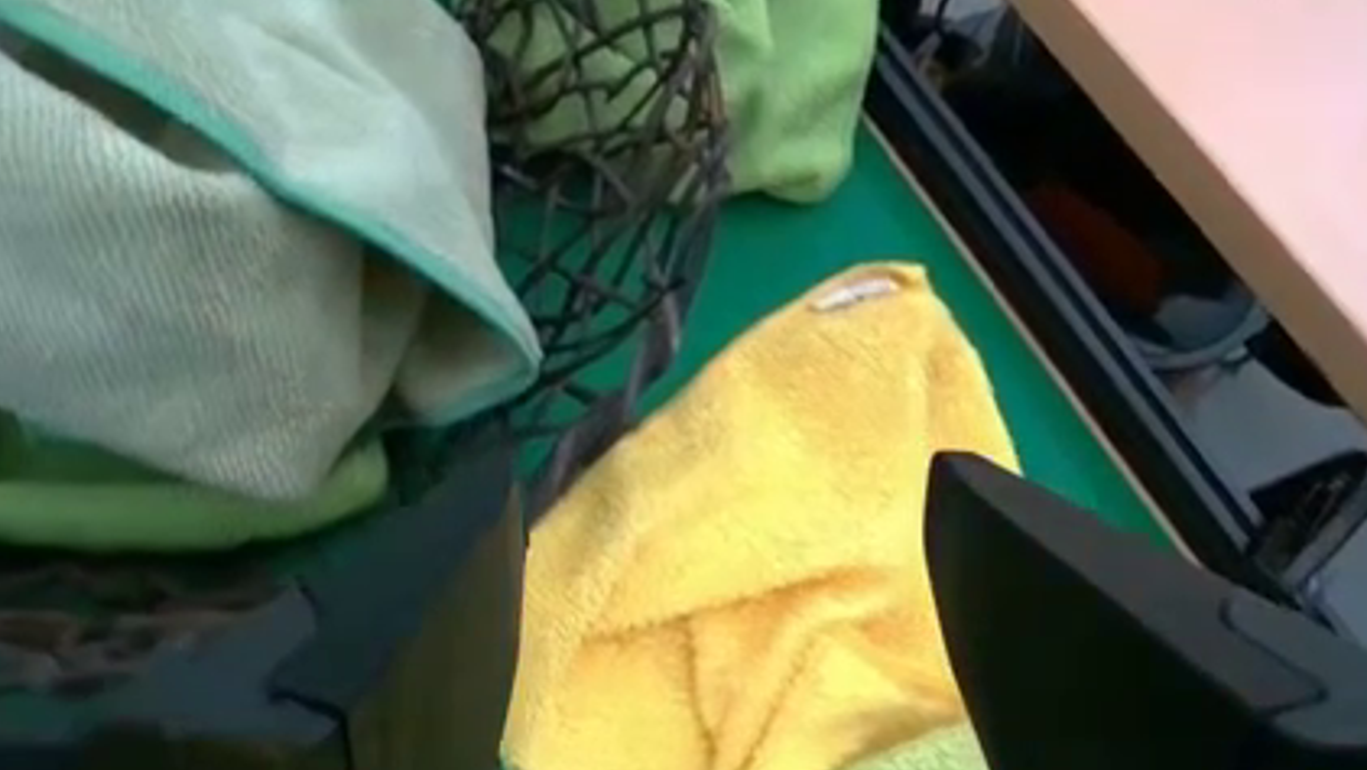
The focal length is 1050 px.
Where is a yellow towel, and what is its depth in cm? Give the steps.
Location: (735, 657)
Edge pixels: (669, 405), (838, 767)
Span in the image = √((838 − 669)² + (767 − 405)²) = 400 px
True span ≈ 12.2 cm
Depth = focal length × true span / span in the image = 1050 × 12.2 / 400 = 32.0 cm
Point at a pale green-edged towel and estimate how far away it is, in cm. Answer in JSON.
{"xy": [144, 225], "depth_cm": 19.5}
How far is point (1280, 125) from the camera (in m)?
0.48
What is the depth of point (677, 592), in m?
0.31
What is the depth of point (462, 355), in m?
0.28
